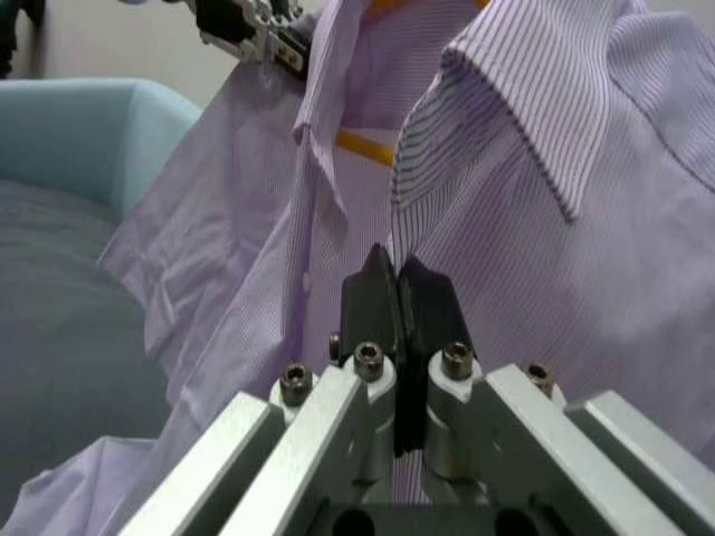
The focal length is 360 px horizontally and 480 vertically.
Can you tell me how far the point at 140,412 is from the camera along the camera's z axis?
0.555 m

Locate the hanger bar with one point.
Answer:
(363, 145)
